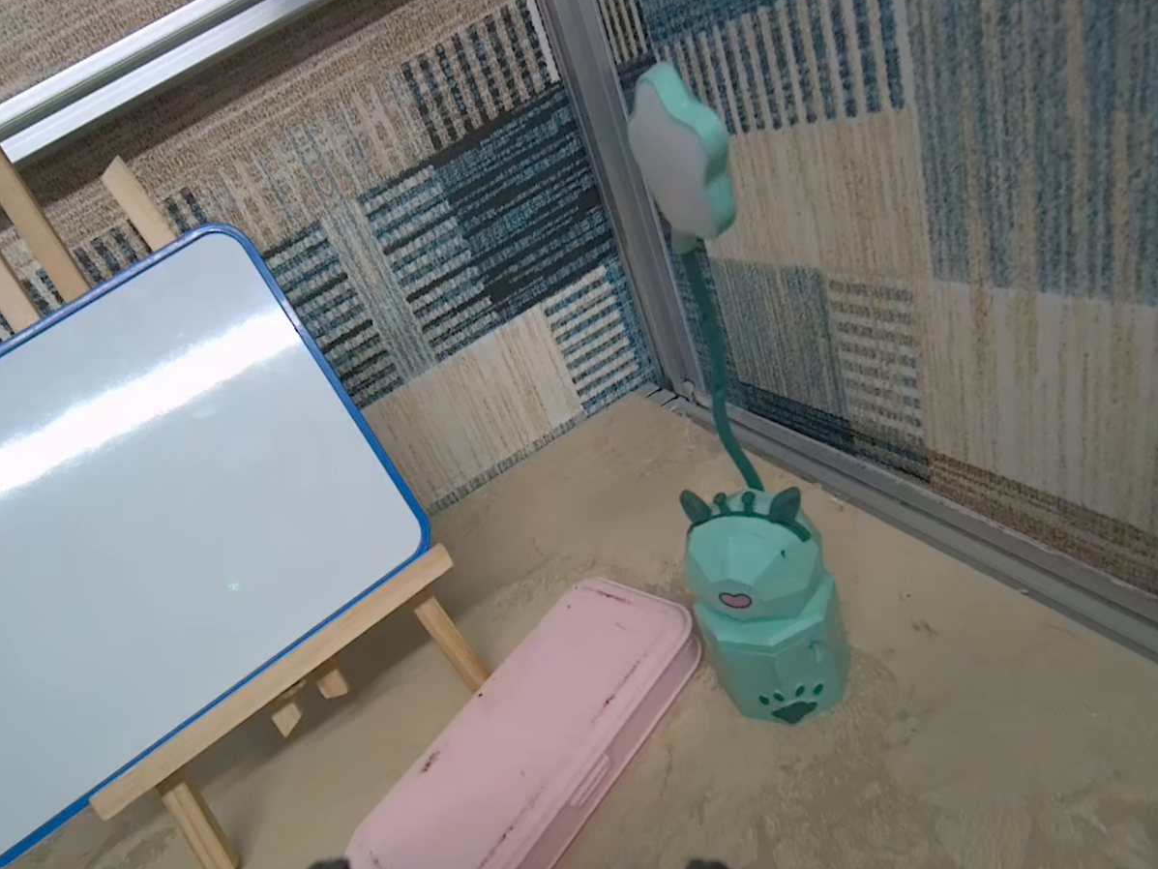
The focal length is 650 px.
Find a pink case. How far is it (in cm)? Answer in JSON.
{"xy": [451, 854], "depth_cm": 29.5}
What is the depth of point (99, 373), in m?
0.350
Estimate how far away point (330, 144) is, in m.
0.518
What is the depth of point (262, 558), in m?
0.369
